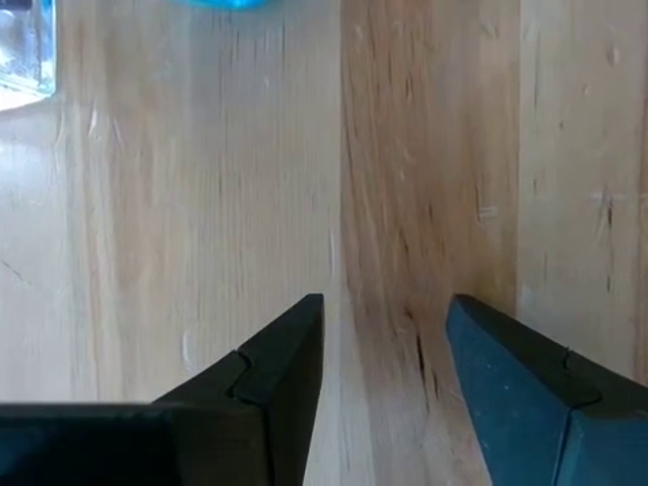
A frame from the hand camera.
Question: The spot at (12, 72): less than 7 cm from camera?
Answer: nope

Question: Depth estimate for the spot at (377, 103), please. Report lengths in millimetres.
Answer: 108 mm

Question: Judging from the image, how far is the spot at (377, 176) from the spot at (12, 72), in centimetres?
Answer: 11.6 cm

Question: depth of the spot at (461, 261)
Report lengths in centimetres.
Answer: 10.5 cm

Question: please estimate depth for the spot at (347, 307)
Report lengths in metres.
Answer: 0.113 m

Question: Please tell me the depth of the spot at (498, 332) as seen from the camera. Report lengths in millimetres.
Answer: 81 mm

